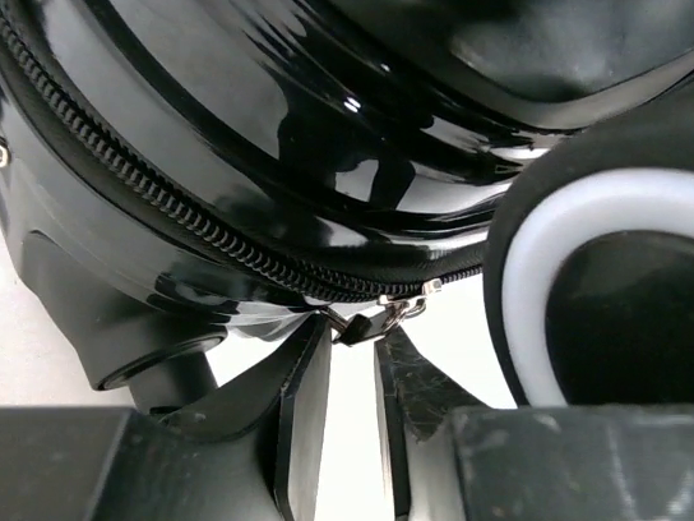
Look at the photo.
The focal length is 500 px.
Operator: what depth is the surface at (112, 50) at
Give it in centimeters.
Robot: Approx. 7.8 cm
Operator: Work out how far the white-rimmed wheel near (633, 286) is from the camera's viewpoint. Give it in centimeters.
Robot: Approx. 5.6 cm
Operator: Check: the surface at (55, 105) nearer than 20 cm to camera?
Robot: Yes
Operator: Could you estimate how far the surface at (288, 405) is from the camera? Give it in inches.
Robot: Approx. 3.2 in
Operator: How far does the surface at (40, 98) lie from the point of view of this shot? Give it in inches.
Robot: Approx. 3.5 in
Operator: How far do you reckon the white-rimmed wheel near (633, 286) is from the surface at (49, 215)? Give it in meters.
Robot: Approx. 0.123 m
